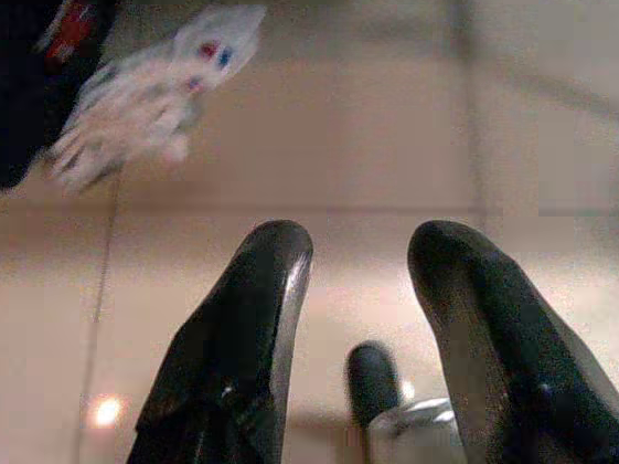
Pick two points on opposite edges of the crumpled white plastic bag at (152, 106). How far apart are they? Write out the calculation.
Real size ≈ 34.8 cm
Edge pixels: (49, 166), (257, 47)
Size in pixels = √((257 - 49)² + (166 - 47)²) = 240 px
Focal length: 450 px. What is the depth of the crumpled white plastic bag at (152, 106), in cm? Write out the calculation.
Depth = focal length × real size / size in pixels = 450 × 34.8 / 240 = 65.2 cm
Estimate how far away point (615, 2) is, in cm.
85.9
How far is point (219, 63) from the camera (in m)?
0.68
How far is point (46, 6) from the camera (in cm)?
58.2
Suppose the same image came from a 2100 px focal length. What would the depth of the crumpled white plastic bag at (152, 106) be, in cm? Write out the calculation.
Depth = focal length × real size / size in pixels = 2100 × 34.8 / 240 = 304.5 cm
